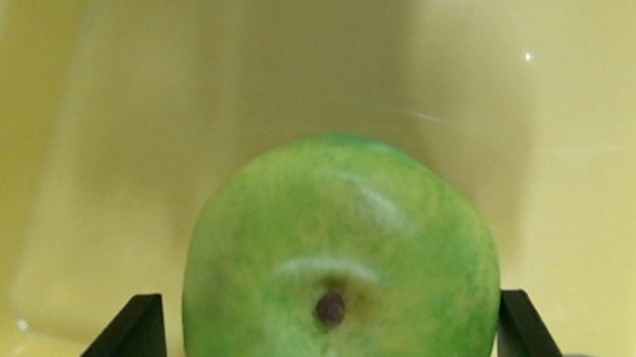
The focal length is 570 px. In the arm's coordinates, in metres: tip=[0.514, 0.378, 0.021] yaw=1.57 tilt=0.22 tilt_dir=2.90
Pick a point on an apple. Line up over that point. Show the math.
Apple: at (343, 280)
Spot straight below the gripper: (330, 302)
Error right in the picture ≈ 0.003 m
Error up in the picture ≈ 0.016 m
Picture right, in the arm's axes = (cos(yaw), sin(yaw)) = (cos(1.57), sin(1.57)) = (0.001, 1.000)
Picture up, in the arm's axes = (-sin(yaw), cos(yaw)) = (-1.000, 0.001)
Move = error right × picture right + error up × picture up = 0.003 × (0.001, 1.000) + 0.016 × (-1.000, 0.001) = (-0.016, 0.003) m
Target = tip + move = (0.514, 0.378) + (-0.016, 0.003) = (0.498, 0.381) m
Length of the move = √((-0.016)² + 0.003²) = 0.016 m
Lined up already (within 0.02 m)? 0.016 < 0.02, so yes
